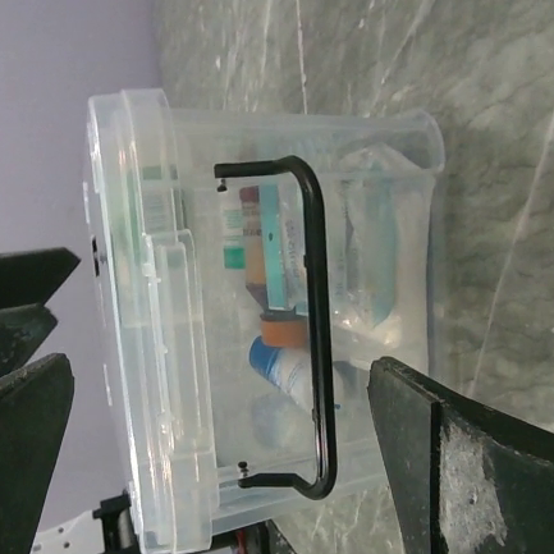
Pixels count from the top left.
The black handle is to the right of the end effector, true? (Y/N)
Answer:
Y
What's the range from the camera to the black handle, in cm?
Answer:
approximately 15.7 cm
